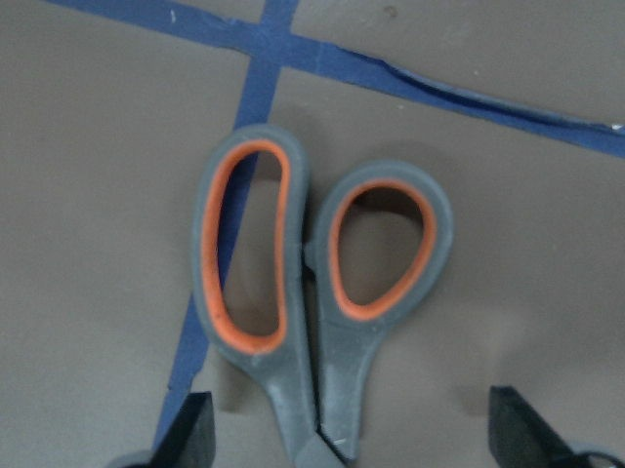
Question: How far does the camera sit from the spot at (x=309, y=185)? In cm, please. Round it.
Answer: about 14 cm

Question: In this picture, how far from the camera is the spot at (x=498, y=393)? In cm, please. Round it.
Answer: about 14 cm

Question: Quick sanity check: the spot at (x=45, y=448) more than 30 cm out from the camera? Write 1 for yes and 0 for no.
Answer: 0

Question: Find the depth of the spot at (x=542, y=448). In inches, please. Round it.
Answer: about 4 in

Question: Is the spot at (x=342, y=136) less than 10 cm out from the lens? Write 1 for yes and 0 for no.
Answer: 0

